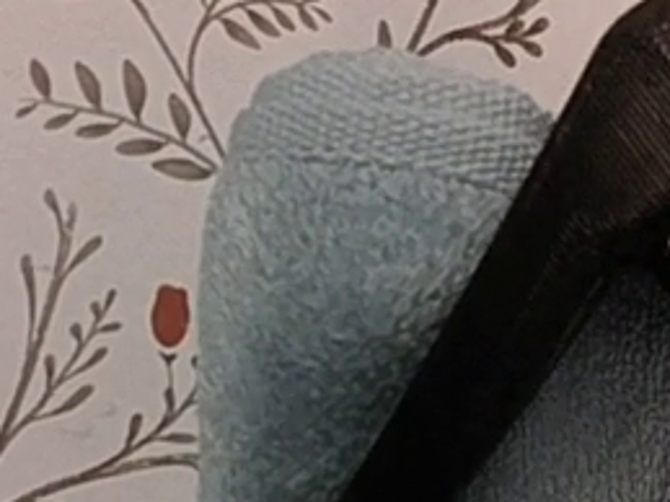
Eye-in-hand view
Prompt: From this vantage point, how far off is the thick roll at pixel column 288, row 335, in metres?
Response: About 0.096 metres from the camera.

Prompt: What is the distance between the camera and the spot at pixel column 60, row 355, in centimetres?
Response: 11.6 centimetres.

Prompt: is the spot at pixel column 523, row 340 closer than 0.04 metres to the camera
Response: no

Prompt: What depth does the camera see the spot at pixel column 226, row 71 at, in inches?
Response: I'd say 5.2 inches.

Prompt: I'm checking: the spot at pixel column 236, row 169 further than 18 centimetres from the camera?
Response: no

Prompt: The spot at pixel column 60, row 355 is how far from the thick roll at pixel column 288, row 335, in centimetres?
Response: My estimate is 3.8 centimetres.

